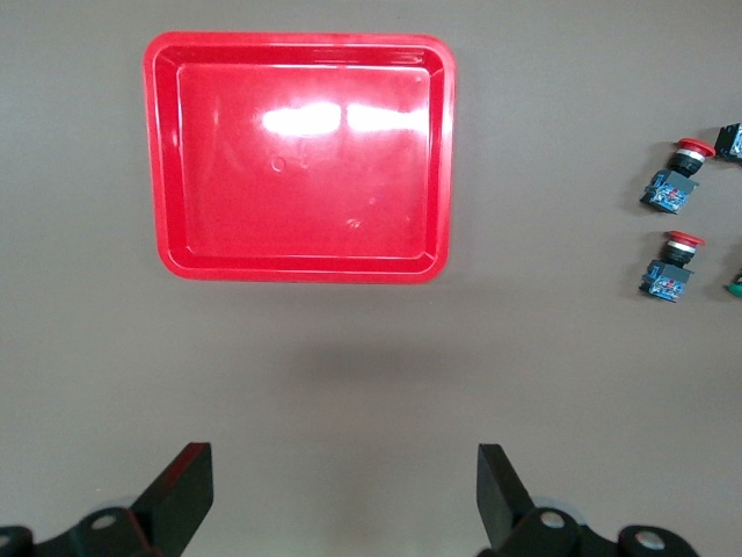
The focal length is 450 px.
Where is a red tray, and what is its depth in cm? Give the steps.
Location: (299, 147)
Endpoints: (151, 155), (450, 159)
Size in the image = sqrt((450 - 151)^2 + (159 - 155)^2) = 299 px
Actual size ≈ 32.6 cm
Depth = focal length * actual size / size in the image = 450 * 32.6 / 299 = 49.1 cm
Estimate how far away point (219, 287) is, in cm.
54.7
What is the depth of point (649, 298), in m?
0.545
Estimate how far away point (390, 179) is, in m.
0.517
